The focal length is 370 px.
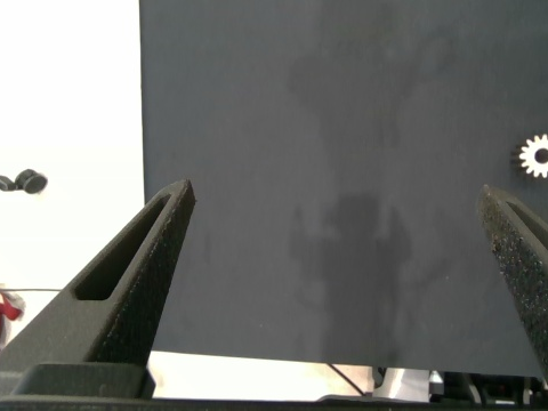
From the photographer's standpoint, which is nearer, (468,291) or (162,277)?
(162,277)

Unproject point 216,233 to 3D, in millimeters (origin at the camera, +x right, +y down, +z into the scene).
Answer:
(-67, 33, 449)

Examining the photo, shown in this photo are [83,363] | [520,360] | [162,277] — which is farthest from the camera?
[520,360]

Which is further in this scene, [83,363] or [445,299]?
[445,299]

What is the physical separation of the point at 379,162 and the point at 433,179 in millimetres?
61

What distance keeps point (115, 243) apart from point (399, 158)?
0.355 m

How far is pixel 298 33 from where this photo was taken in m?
0.410

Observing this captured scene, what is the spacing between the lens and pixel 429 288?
0.398 meters

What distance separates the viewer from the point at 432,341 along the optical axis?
0.401 metres

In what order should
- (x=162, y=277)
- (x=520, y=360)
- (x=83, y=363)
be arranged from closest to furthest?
(x=83, y=363)
(x=162, y=277)
(x=520, y=360)

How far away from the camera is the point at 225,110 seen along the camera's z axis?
435 mm

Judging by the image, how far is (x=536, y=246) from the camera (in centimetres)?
8.9

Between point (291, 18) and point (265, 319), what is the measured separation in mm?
346

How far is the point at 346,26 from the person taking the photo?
398 millimetres

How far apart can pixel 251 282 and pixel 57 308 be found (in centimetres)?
37.4

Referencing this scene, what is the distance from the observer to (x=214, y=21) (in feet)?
1.413

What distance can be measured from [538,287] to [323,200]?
1.093ft

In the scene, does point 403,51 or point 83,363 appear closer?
point 83,363

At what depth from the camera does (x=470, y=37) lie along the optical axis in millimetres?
370

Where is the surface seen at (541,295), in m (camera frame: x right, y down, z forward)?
(0.066, 0.022, 0.085)

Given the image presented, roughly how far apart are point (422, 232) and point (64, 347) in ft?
1.259

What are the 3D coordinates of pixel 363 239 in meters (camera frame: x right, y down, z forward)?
(0.102, 0.038, 0.411)

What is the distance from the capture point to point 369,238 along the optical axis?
40.9 cm
